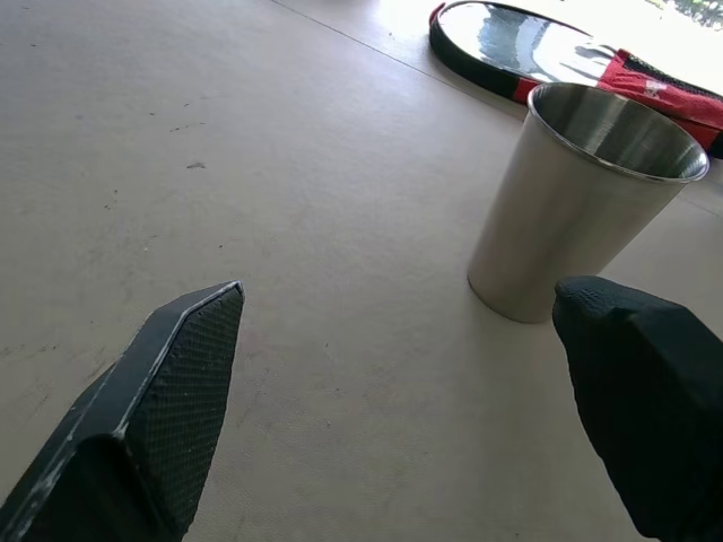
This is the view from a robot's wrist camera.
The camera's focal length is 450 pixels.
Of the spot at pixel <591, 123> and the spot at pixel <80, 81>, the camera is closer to the spot at pixel <591, 123>.
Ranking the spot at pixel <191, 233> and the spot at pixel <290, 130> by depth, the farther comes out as the spot at pixel <290, 130>.
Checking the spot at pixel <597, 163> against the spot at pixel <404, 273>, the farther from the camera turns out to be the spot at pixel <404, 273>.
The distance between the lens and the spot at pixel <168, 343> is 7cm.
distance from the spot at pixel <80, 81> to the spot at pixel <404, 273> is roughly 21cm
